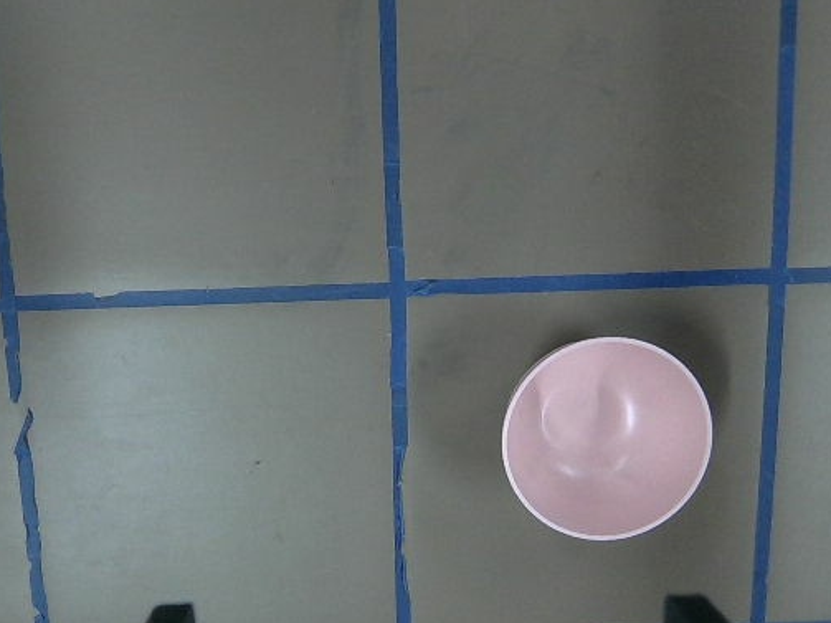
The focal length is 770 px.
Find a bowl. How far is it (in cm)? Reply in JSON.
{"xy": [608, 428], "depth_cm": 48.2}
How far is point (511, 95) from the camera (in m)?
0.45
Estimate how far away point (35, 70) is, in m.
0.45
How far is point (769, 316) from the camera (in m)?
0.47
